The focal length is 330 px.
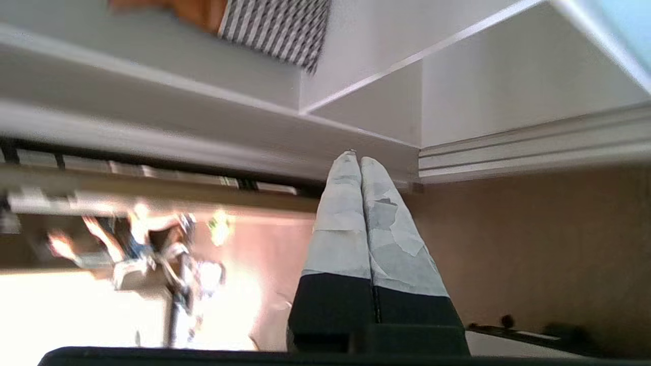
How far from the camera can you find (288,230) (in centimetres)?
181.7

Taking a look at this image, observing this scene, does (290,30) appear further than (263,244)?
No

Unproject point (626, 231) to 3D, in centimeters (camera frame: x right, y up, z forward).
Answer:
(61.9, -9.0, 67.2)

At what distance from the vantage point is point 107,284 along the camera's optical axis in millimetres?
2988

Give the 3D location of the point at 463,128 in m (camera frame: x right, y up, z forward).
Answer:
(0.384, 0.163, 0.918)

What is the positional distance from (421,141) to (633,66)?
2.297ft

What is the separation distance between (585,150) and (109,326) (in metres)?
3.711

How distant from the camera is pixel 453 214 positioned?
99.3 centimetres

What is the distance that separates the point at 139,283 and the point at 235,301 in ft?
4.557

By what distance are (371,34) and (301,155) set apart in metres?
0.314

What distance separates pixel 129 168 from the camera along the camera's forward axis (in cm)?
73.4

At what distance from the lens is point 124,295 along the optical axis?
304.5 centimetres

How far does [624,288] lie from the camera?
2.180 ft

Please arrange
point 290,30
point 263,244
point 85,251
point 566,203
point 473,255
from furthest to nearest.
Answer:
point 85,251, point 263,244, point 473,255, point 566,203, point 290,30

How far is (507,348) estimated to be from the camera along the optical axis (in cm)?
60.3

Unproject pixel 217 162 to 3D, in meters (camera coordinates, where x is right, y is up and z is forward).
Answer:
(-0.260, 0.057, 0.779)

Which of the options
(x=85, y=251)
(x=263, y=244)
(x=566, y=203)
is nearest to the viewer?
(x=566, y=203)

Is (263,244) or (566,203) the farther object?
(263,244)

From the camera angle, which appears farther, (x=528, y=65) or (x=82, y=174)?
(x=528, y=65)

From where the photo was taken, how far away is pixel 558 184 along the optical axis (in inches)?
30.72

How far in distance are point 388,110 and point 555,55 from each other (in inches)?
16.09

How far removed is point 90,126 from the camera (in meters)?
0.570

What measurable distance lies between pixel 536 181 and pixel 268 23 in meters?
0.732
